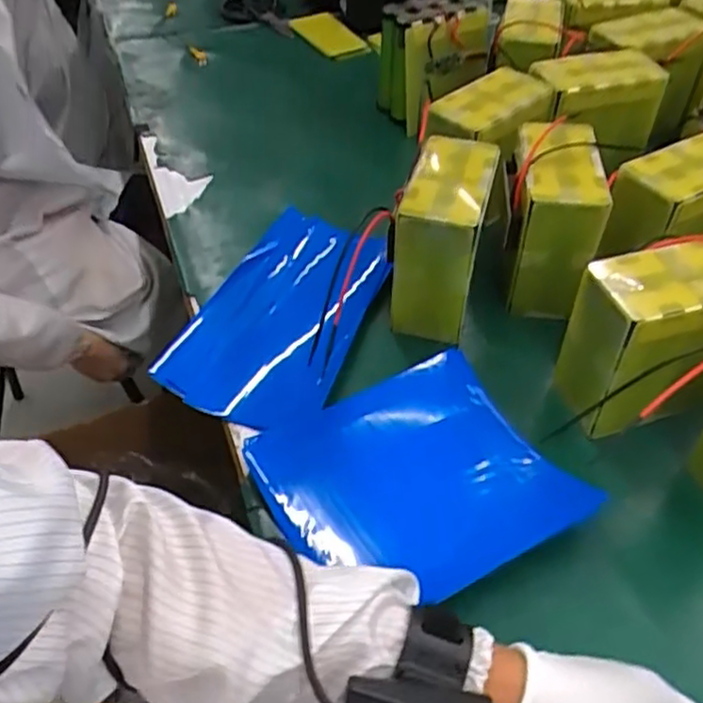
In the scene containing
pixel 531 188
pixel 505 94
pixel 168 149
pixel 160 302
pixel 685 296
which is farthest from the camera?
pixel 160 302

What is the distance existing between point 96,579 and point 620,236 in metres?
0.555

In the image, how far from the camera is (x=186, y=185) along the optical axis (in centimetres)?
88.4

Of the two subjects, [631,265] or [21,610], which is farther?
[631,265]

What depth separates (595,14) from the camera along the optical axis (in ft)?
3.090

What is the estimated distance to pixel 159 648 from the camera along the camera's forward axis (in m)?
0.323

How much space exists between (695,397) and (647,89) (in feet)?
1.264

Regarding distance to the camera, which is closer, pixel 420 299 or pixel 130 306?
pixel 420 299

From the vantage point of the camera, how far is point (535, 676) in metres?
0.367

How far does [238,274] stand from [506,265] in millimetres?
283

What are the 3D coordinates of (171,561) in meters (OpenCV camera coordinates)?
(-0.085, 0.099, 0.337)

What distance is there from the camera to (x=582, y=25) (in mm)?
936

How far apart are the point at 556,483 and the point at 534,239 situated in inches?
9.28

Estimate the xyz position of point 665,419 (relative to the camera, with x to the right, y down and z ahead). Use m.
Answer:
(0.287, 0.062, 0.649)

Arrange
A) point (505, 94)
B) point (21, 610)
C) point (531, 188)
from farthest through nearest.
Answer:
1. point (505, 94)
2. point (531, 188)
3. point (21, 610)

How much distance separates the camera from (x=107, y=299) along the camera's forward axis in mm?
993

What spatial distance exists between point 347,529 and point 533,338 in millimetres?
280

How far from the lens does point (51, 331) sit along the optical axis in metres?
0.880

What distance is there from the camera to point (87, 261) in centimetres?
100.2

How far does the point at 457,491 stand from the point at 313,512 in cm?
11.8

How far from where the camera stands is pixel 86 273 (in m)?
0.993

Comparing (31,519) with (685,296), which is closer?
(31,519)

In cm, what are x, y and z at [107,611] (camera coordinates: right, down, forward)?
(-11.1, 11.8, 32.4)
